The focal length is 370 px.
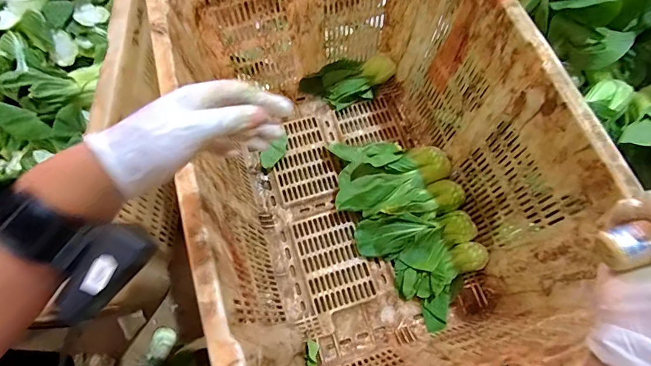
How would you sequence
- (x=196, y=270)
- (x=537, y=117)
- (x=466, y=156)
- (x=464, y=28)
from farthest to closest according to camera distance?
(x=466, y=156) > (x=464, y=28) > (x=537, y=117) > (x=196, y=270)

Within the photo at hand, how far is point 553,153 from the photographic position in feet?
1.598

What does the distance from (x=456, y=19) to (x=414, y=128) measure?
26.8 centimetres

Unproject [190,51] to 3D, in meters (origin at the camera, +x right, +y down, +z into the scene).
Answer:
(-0.220, -0.215, 0.608)

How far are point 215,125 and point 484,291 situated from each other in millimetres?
632

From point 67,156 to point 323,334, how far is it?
55.3 centimetres

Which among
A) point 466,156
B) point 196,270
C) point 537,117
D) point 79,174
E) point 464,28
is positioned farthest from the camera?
point 466,156

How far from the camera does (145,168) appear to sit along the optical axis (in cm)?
25.5

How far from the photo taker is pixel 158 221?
0.637 meters

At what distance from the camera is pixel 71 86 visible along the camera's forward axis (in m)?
0.623

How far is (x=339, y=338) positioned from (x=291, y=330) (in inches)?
3.87

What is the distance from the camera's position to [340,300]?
2.317ft

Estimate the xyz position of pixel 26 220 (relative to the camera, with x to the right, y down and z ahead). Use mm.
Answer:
(-188, 24, 234)

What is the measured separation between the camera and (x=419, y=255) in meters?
0.708

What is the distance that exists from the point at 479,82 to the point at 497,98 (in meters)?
0.047

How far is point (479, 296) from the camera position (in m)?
0.699

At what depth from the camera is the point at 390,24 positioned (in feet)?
2.585

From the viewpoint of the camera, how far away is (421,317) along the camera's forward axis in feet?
2.282

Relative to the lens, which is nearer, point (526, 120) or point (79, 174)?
point (79, 174)

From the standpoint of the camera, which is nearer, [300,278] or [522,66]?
[522,66]

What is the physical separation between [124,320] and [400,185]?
22.78 inches

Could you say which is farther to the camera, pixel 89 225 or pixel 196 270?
pixel 196 270

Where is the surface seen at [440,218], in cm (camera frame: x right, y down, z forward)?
(22.0, 6.9, 71.3)
